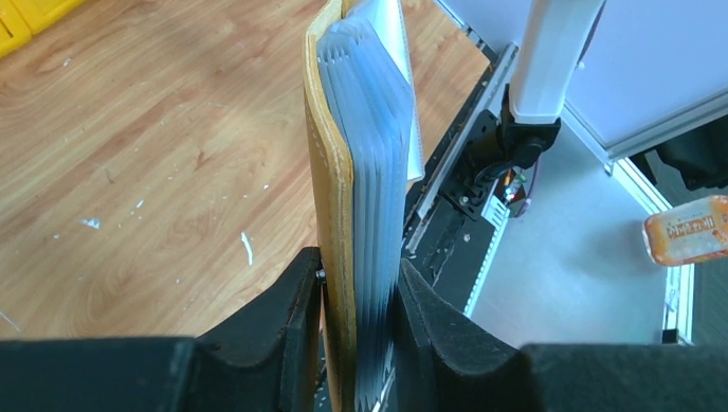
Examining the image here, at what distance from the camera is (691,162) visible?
209.8 centimetres

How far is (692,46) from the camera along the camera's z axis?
719 millimetres

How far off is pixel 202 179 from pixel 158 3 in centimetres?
20.8

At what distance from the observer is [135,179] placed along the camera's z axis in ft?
1.383

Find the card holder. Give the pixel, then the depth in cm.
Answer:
[333, 169], 8.8 cm

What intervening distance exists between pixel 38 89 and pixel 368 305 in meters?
0.434

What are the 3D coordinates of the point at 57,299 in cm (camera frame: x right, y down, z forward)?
(-24.3, 7.4, 35.9)

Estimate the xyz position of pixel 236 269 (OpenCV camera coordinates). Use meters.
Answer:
(-0.123, 0.061, 0.442)

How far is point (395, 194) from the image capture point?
9.5 cm

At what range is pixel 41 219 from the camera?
37.1 centimetres

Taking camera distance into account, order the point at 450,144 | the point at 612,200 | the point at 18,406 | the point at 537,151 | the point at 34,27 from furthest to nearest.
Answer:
the point at 612,200 → the point at 450,144 → the point at 537,151 → the point at 34,27 → the point at 18,406

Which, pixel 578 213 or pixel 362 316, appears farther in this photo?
pixel 578 213

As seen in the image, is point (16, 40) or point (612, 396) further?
point (16, 40)

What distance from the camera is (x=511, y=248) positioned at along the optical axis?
0.660 metres

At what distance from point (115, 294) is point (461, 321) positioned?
0.372 m

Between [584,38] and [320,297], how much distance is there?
421 millimetres

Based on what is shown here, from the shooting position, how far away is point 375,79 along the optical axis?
9.4cm

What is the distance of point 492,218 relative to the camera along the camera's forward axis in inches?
25.94
